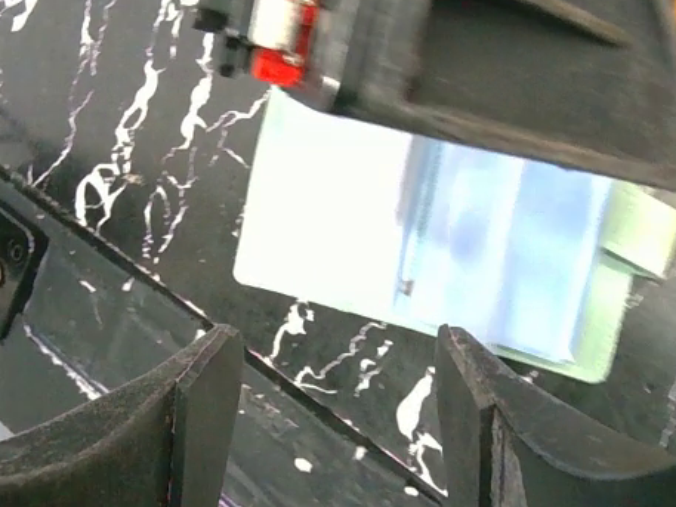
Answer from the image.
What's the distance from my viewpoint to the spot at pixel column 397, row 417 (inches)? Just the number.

10.2

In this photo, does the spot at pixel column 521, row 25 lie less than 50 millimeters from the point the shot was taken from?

no

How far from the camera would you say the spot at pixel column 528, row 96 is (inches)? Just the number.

4.4

